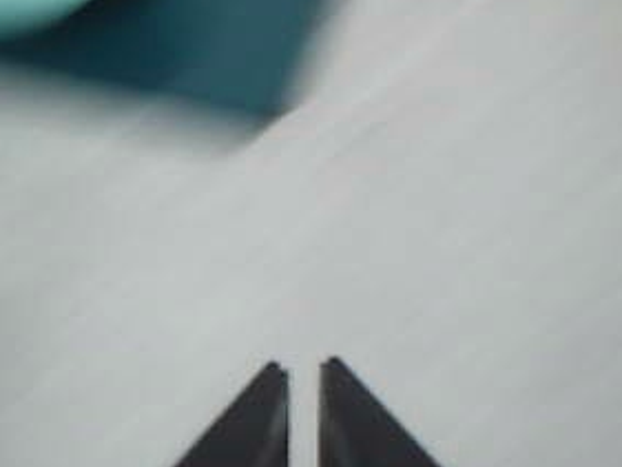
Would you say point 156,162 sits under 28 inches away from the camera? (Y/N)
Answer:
Y
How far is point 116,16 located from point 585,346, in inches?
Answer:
10.5 inches
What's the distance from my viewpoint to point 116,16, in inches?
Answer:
18.9 inches
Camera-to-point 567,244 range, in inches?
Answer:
16.0 inches
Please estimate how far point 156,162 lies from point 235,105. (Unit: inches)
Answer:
1.8 inches
